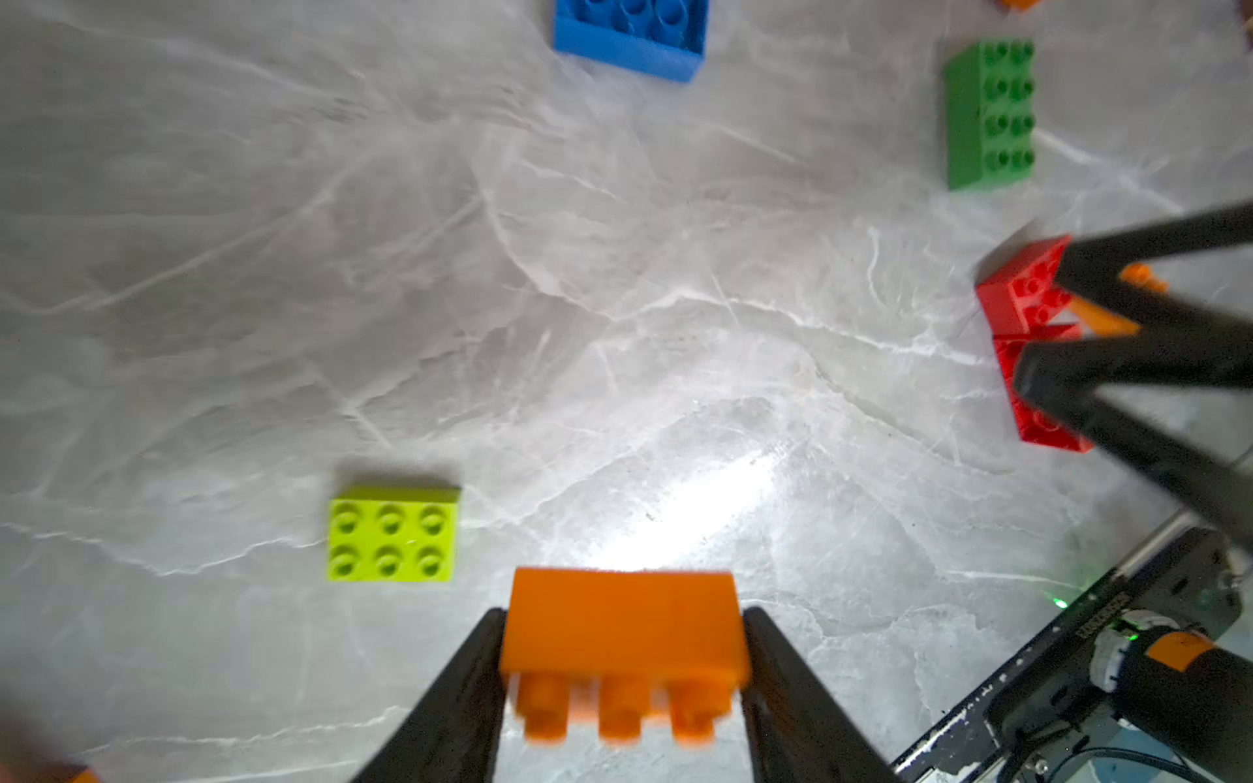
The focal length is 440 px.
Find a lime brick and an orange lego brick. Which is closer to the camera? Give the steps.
Lime brick: pixel (393, 528), depth ~ 18.0 cm
Orange lego brick: pixel (624, 648), depth ~ 8.1 cm
Depths: 8.1 < 18.0
Answer: orange lego brick
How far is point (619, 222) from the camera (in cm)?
20.9
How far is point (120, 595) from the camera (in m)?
0.18
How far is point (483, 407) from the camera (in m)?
0.20
